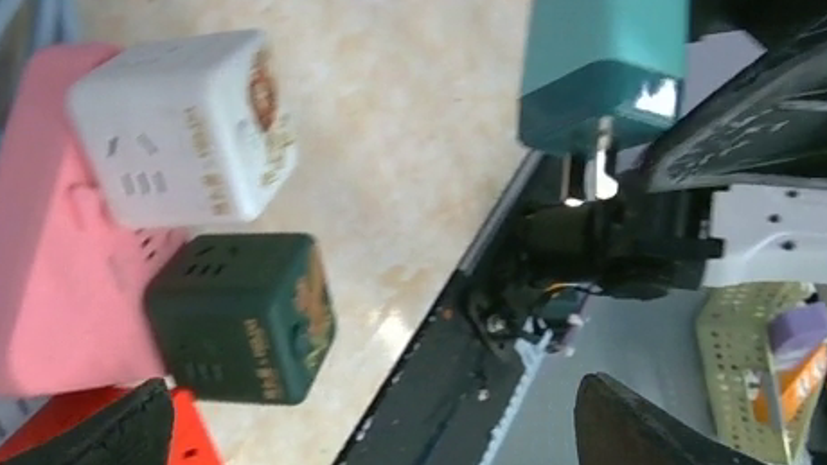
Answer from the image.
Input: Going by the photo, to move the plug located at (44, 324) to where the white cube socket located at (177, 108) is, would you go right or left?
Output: right
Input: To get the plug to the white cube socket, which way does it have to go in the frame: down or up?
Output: up
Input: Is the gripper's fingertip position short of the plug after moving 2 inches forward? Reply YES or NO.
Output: YES
